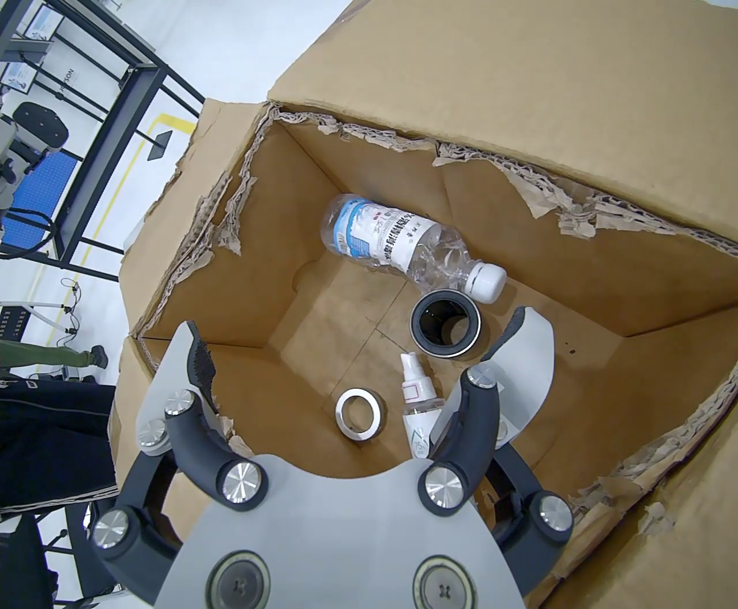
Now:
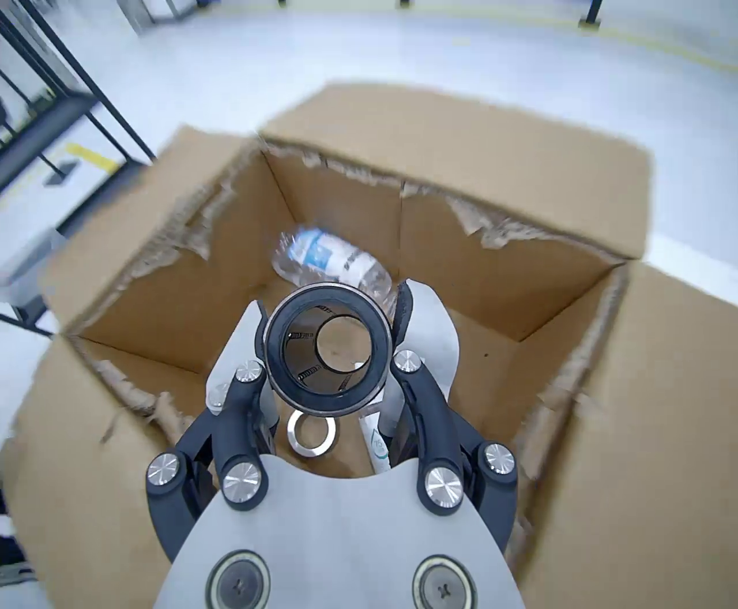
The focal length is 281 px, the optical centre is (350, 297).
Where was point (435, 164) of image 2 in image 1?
[483, 109]
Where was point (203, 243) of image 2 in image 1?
[233, 238]
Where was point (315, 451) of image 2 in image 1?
[361, 435]
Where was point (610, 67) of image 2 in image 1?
out of view
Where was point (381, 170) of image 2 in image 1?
[407, 131]
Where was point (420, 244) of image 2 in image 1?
[473, 220]
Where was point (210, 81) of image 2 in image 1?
[267, 16]
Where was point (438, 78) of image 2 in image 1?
out of view
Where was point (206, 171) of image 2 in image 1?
[224, 157]
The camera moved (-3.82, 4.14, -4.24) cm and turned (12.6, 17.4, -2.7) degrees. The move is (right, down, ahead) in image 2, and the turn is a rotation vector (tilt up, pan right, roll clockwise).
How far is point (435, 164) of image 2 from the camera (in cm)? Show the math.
In image 1: (483, 109)
Lens distortion: too large to triangulate
Estimated depth ≈ 20.0 cm
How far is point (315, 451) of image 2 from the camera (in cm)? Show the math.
In image 1: (361, 435)
Lens distortion: small
Corrected for the turn = (361, 435) rotated by (-12.6, -17.4, 2.7) degrees = (259, 530)
Parallax in y = 530 − 451 = 79 px
Pixels from centre = 530 − 297 = 233 px
Depth = (focal length × move down − pixels from centre × move ahead) / parallax = (281 × 4.14 − 233 × (-4.24)) / 79 = (1163.34 − (-987.92)) / 79 = 2151.26 / 79 = 27.2 cm
